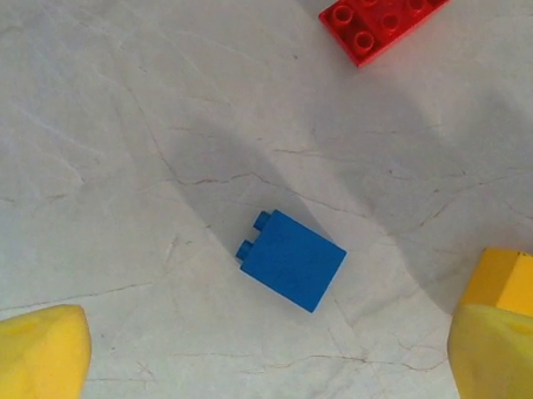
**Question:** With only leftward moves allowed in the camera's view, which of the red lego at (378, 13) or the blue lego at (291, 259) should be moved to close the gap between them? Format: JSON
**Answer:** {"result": "the red lego"}

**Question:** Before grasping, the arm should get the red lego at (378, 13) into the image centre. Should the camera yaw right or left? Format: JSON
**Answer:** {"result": "right"}

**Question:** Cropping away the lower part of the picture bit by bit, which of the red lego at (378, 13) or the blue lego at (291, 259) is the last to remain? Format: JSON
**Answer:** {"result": "the red lego"}

